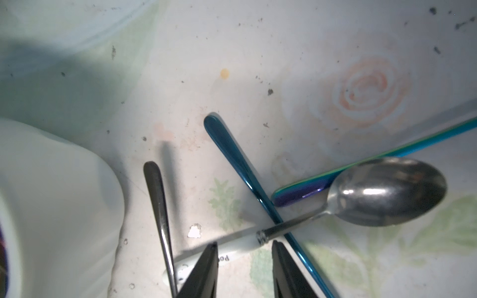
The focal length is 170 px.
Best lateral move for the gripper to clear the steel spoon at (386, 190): left.
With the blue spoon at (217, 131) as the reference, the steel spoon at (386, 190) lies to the right in the picture.
